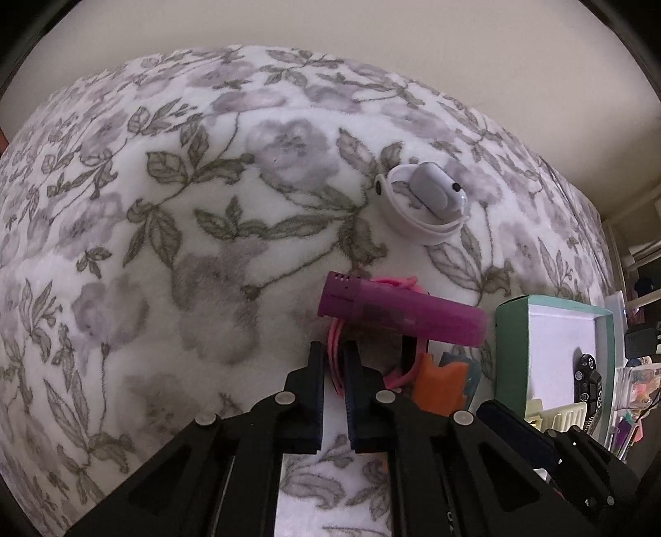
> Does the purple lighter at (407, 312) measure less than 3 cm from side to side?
yes
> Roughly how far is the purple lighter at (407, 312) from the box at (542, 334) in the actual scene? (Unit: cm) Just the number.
15.4
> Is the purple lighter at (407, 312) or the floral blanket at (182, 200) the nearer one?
purple lighter
